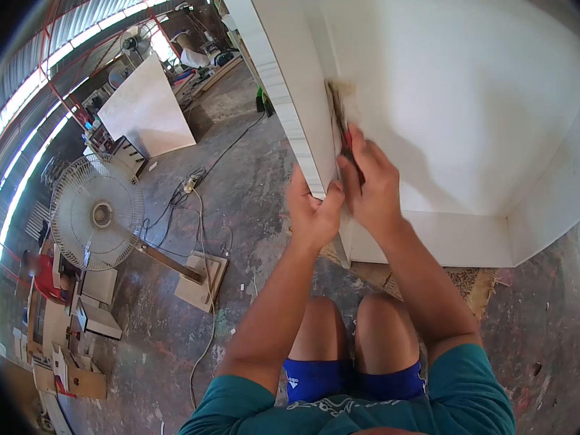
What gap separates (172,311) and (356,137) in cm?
144.4

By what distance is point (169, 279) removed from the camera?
1.37 m

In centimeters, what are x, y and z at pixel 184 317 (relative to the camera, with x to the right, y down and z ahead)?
(-64.6, 59.3, 113.8)

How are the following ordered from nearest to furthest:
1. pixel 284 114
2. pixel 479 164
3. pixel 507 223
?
pixel 284 114
pixel 479 164
pixel 507 223

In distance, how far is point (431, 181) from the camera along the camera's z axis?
39.5 centimetres

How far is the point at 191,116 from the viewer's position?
2046mm

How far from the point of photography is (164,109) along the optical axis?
1796 millimetres

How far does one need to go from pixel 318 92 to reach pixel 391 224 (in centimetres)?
19.8

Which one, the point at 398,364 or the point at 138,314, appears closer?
the point at 398,364

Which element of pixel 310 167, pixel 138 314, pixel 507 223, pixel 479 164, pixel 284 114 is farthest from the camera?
pixel 138 314

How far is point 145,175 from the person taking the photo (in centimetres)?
235.1

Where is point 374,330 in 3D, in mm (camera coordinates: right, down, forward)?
(204, 279, 469)

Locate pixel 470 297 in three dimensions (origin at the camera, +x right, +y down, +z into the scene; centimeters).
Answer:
(41.6, 18.7, 36.6)

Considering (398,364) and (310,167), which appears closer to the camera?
(310,167)

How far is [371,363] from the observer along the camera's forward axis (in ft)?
1.43

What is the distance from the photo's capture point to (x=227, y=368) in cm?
30.9

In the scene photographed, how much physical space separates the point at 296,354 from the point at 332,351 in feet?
0.31

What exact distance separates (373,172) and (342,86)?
0.11 meters

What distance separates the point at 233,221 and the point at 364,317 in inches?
40.42

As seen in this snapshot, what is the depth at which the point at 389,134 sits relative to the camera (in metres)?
0.34

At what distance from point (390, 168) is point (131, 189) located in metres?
0.85

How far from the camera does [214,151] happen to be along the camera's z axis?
74.66 inches
